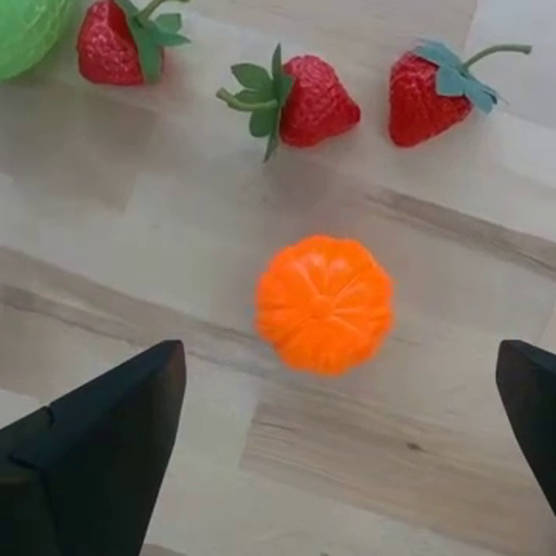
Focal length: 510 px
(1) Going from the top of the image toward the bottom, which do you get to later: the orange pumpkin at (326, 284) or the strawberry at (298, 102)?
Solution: the orange pumpkin
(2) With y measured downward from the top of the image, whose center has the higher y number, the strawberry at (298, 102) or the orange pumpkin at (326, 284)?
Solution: the orange pumpkin
